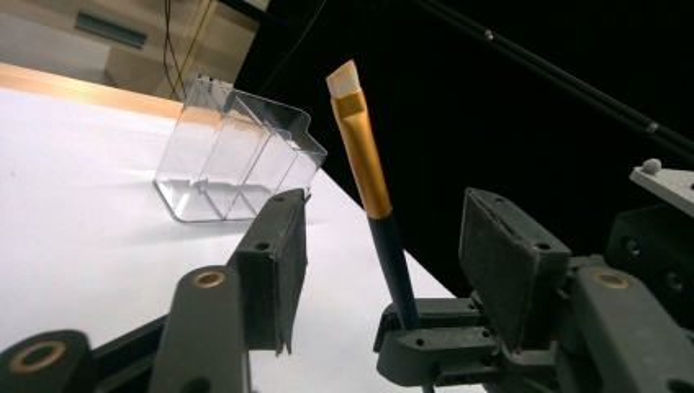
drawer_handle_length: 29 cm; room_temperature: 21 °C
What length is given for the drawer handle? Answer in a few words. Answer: 29 cm
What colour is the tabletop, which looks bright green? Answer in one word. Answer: White
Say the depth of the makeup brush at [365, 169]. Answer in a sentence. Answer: The scene depth at the makeup brush at [365, 169] is 8.9 cm.
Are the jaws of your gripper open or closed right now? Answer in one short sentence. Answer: The jaws of my gripper are open.
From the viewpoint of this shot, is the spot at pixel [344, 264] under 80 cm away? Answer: Yes.
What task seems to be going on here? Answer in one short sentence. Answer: A brush seems to be getting passed between two grippers, perhaps to go in the clear organizer.
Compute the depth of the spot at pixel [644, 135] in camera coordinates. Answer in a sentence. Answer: As far as I can tell, the spot at pixel [644, 135] is 73.6 cm from the camera.
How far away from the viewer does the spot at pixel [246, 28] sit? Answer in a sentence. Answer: The spot at pixel [246, 28] has a depth from the camera of 147.7 cm.
